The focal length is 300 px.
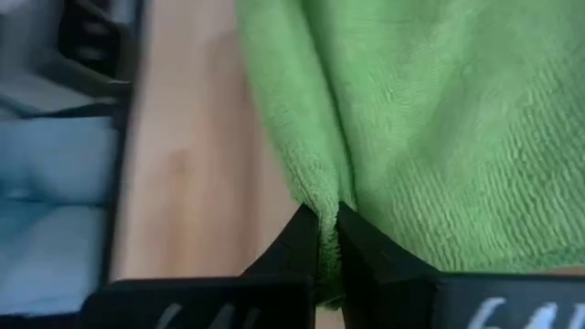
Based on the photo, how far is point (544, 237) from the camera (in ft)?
0.31

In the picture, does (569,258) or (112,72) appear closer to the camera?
(569,258)

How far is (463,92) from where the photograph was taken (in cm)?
11.4

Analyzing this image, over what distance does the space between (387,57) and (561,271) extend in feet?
0.31

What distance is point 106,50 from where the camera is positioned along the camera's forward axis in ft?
0.56

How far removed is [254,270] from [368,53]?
9.8 centimetres

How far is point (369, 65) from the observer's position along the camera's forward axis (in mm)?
120

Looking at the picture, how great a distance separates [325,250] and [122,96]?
0.540ft

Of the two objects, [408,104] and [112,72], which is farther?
[112,72]

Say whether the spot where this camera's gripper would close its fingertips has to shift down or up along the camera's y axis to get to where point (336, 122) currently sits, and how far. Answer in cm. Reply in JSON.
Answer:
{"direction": "up", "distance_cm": 3.6}

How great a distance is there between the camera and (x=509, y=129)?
0.11 meters

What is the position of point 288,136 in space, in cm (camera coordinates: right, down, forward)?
(-0.4, -1.0, 10.7)

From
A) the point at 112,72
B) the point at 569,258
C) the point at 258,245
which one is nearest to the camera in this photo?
the point at 569,258

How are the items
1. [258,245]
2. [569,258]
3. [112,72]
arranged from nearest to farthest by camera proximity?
[569,258] < [258,245] < [112,72]

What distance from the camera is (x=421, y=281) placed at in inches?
1.58

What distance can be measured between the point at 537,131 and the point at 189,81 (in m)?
0.17

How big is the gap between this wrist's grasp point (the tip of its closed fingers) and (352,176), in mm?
17

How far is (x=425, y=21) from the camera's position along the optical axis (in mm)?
121

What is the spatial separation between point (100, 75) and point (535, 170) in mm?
211

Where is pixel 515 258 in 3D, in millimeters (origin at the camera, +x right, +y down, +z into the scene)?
(71, 30, 96)

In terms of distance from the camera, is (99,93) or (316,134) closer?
(316,134)

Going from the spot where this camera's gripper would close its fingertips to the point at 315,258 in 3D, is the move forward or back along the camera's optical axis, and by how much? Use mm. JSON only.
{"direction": "back", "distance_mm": 41}

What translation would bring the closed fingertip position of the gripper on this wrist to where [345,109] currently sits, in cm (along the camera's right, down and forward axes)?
(0.7, -4.1, 0.7)

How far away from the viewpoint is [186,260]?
0.15 metres

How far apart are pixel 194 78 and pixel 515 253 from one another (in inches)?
6.74

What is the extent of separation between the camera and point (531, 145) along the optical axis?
0.10m

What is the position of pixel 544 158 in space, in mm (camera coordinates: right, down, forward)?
(84, -2, 100)
